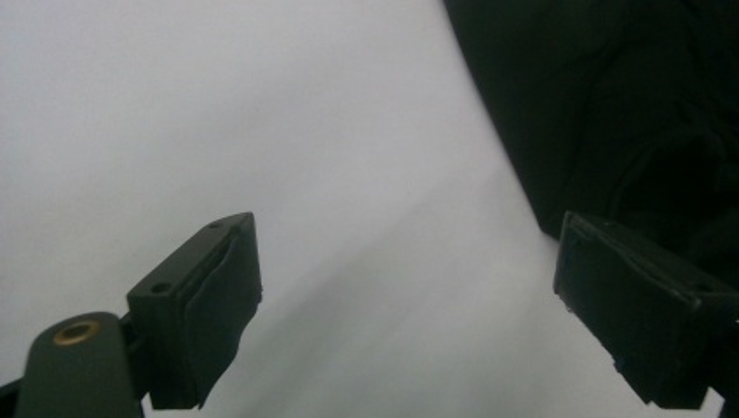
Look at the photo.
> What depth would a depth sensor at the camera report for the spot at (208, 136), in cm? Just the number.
15.9
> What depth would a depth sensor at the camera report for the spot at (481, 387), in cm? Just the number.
12.9
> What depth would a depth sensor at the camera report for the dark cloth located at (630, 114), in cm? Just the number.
18.3
